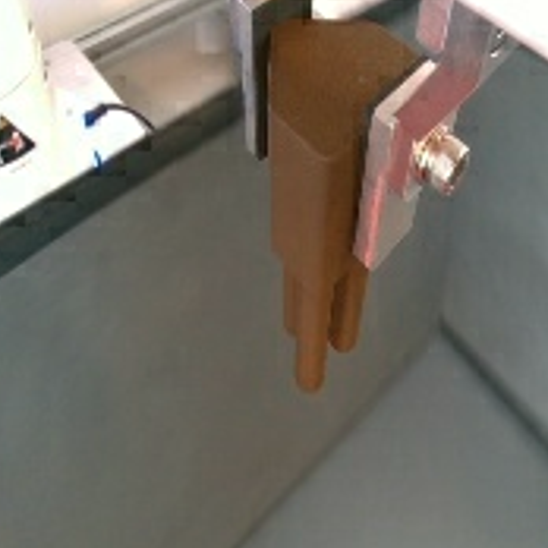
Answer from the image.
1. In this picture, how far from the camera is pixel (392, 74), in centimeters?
Approximately 12.4 cm.
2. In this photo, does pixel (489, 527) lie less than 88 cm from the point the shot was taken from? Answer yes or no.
Yes.
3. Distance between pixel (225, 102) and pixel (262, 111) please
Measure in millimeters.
Approximately 237 mm.
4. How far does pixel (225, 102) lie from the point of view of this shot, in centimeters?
Approximately 36.8 cm.
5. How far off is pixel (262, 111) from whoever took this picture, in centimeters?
Approximately 14.1 cm.
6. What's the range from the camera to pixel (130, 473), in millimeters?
Approximately 329 mm.
